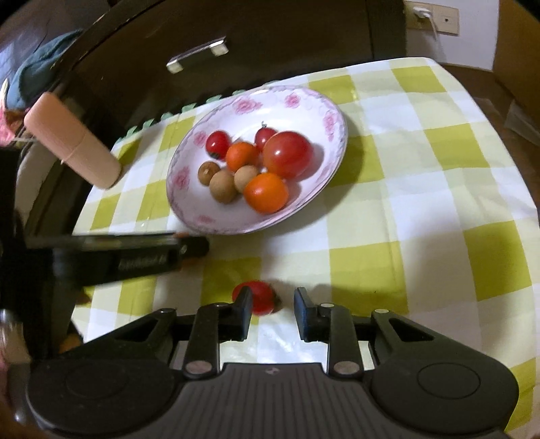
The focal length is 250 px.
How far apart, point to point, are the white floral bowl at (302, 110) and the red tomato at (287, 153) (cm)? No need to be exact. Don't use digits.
Nine centimetres.
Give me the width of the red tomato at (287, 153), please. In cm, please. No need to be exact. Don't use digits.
Four centimetres.
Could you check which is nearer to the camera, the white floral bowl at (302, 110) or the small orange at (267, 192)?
The small orange.
